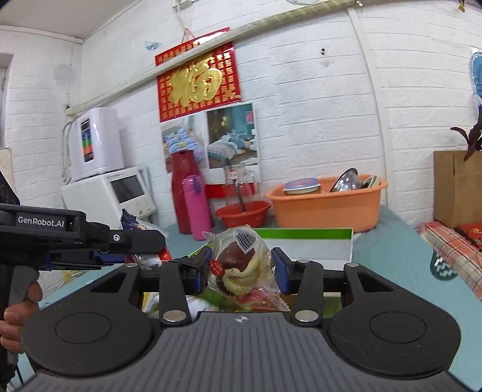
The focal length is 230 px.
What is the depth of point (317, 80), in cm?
64.9
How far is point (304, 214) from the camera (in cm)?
51.1
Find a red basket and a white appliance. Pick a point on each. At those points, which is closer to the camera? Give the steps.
Red basket: at (231, 215), depth: about 64.6 cm
White appliance: at (94, 140), depth: about 72.2 cm
Compare the depths: 64.6 < 72.2
Answer: red basket
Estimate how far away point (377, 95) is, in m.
0.591
